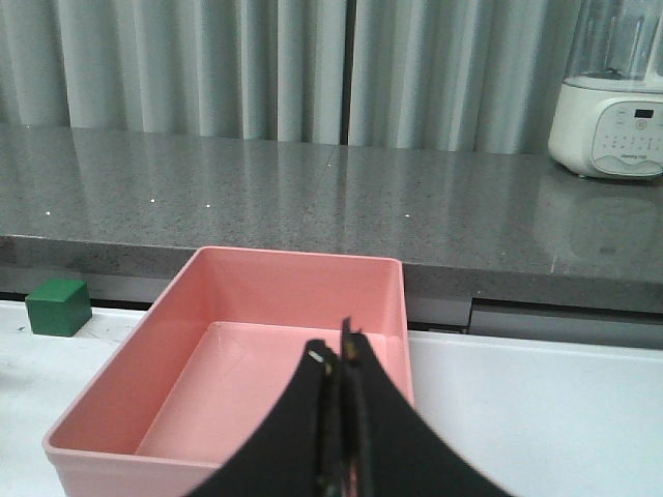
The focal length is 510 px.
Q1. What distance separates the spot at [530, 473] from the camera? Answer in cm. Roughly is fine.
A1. 45 centimetres

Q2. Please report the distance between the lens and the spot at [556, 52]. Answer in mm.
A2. 1106 millimetres

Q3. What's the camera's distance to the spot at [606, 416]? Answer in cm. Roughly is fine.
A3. 52 centimetres

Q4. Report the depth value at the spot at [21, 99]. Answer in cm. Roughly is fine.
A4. 122 centimetres

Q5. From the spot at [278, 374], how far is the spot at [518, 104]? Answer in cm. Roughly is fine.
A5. 87 centimetres

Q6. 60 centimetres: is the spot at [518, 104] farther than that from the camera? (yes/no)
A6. Yes

